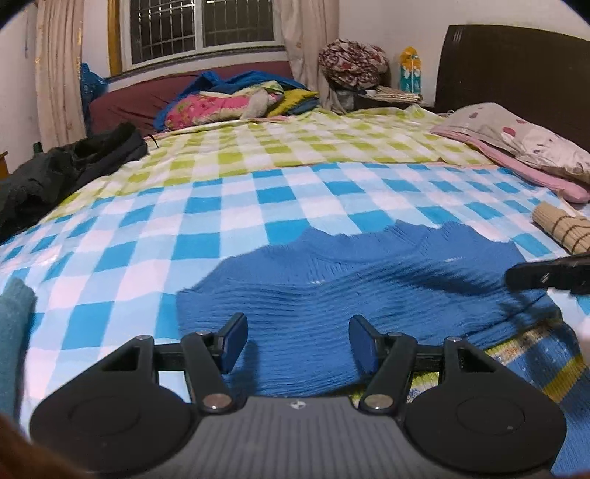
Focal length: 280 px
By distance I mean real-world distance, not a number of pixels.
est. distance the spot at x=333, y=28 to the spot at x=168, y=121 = 151.2 centimeters
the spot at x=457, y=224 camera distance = 30.5 centimeters
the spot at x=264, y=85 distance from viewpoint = 154.1 centimeters
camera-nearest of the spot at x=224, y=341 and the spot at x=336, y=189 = the spot at x=224, y=341
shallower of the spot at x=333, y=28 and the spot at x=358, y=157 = the spot at x=358, y=157
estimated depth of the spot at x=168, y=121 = 151.5 centimeters
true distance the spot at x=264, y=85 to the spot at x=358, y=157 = 135.3 centimeters
